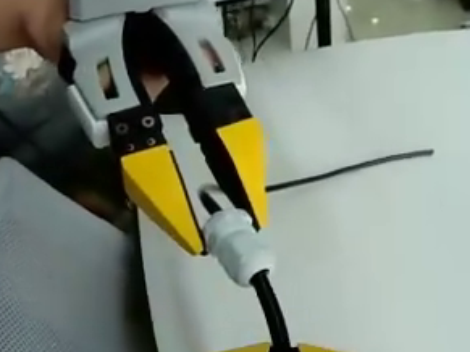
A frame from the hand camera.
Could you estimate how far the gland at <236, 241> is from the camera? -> 12.8 centimeters or so.
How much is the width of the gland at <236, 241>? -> It measures about 1.9 centimeters.
